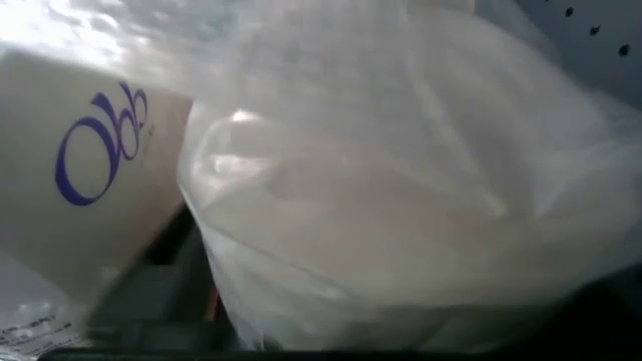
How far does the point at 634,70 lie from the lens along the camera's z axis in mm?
180

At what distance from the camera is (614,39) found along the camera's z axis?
191mm

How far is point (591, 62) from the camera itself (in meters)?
0.203
